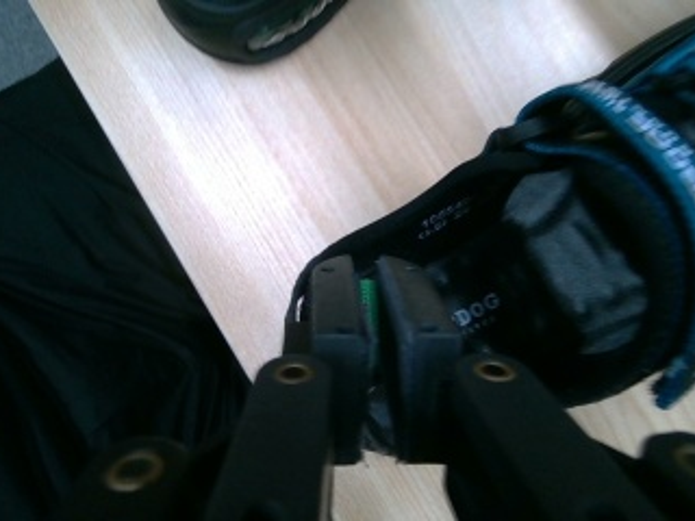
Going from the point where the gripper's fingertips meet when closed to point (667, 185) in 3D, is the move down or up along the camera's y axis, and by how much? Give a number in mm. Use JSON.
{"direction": "up", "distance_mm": 23}

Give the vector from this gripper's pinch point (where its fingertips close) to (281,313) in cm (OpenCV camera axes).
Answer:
(-3.0, 1.5, 7.3)

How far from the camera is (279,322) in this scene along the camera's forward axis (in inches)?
7.31

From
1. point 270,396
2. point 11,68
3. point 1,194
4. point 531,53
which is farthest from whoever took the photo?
point 11,68

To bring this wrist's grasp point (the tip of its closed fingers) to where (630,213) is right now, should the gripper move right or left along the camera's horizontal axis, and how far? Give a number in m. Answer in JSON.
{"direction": "right", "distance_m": 0.057}

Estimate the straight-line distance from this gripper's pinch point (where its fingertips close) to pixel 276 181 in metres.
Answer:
0.089

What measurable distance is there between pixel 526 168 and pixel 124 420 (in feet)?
0.806

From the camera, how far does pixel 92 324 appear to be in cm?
26.3

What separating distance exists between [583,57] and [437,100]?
5.3 cm

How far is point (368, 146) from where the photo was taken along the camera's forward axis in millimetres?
182

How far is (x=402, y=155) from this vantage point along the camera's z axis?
18.1 centimetres

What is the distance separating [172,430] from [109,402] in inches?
1.55

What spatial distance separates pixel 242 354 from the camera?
18.8cm

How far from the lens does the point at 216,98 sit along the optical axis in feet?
0.621

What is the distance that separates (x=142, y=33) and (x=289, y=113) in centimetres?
7.4

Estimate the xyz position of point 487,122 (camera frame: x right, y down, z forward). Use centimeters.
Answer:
(5.2, -5.1, 17.8)

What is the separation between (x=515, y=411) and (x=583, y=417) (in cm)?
13.5

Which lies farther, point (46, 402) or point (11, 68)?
point (11, 68)

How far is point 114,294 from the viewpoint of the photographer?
267mm

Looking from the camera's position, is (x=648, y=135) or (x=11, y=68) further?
(x=11, y=68)

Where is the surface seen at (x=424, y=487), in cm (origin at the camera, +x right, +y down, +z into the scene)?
(2.9, 8.6, 18.0)

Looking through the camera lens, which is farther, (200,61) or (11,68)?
(11,68)

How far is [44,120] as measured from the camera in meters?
0.272

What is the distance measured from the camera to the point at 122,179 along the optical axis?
0.261m

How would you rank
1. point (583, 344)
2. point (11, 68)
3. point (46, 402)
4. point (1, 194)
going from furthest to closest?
point (11, 68) → point (1, 194) → point (46, 402) → point (583, 344)

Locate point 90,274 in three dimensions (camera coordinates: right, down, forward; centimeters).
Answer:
(-14.7, 0.8, 26.2)
